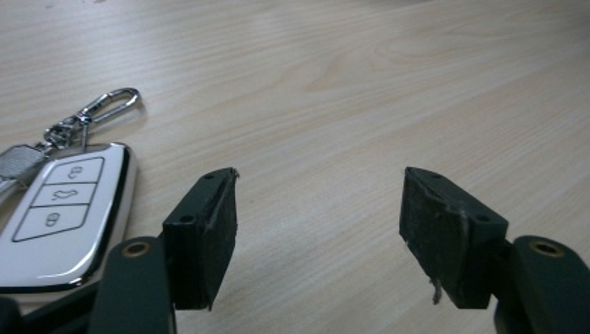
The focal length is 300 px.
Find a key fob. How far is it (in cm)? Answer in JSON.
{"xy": [64, 227], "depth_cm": 11.3}
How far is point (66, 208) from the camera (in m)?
0.118
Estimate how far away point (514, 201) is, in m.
0.167
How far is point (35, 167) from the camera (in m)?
0.131
